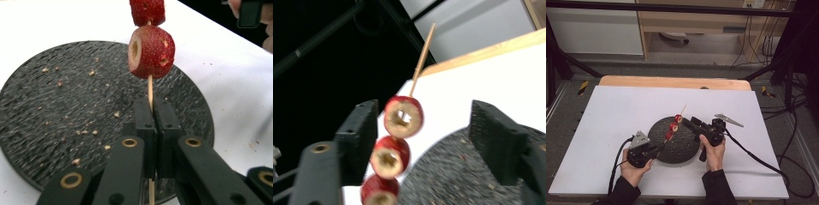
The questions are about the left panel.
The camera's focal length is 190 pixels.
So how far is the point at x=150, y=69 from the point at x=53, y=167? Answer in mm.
100 mm

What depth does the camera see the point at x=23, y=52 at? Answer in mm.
233 mm

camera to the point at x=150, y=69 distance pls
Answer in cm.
9.5 cm

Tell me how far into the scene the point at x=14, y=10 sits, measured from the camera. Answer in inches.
11.7 in

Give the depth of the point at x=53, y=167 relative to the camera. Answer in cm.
13.1 cm

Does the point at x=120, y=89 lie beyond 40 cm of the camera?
Nope

